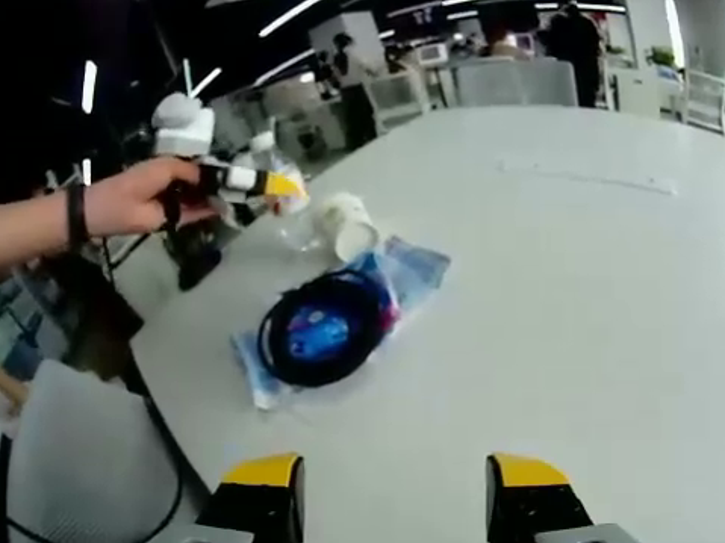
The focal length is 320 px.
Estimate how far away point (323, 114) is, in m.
3.52
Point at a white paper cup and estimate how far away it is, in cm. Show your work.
Pixel: (347, 226)
Edge pixels: (326, 236), (366, 213)
Apparent size = √((366 - 326)² + (236 - 213)²) = 46 px
Actual size ≈ 5.4 cm
Depth = focal length · actual size / apparent size = 320 · 5.4 / 46 = 37.6 cm
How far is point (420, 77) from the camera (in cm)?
210.7
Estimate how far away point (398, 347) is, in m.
0.27
